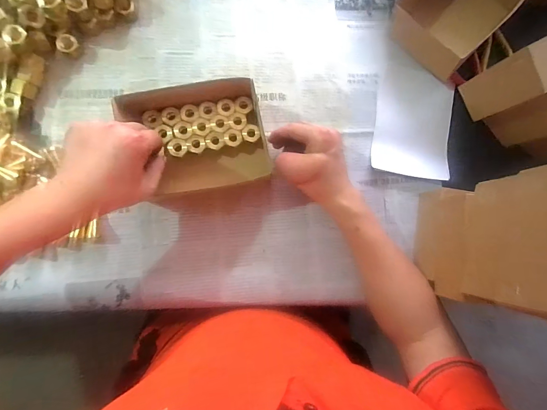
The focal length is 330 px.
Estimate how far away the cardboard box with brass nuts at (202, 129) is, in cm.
40.5
